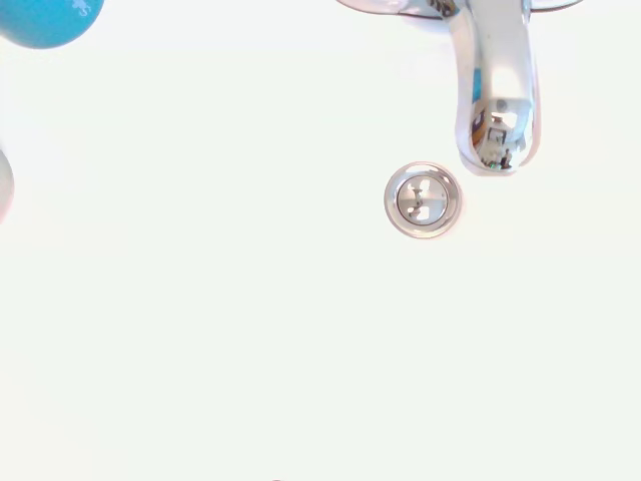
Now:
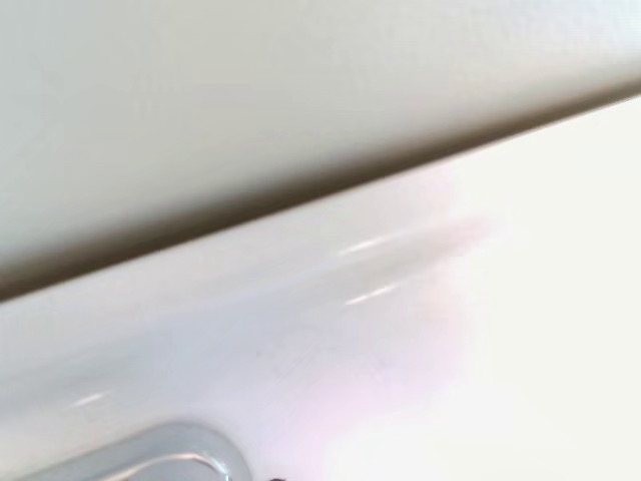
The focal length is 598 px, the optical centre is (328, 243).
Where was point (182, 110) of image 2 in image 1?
out of view
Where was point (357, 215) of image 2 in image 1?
out of view
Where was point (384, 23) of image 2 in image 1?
out of view
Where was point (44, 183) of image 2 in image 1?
out of view
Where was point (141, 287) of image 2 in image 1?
out of view
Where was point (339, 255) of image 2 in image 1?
out of view
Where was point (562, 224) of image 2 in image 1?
out of view
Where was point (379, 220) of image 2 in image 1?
out of view
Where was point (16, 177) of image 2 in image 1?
out of view
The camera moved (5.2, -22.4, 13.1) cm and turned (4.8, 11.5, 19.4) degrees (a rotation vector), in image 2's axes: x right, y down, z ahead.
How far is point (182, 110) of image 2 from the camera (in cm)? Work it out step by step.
In image 1: out of view, so can't triangulate
Depth ≈ 29.3 cm
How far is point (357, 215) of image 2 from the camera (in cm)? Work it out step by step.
In image 1: out of view, so can't triangulate
Depth ≈ 33.7 cm
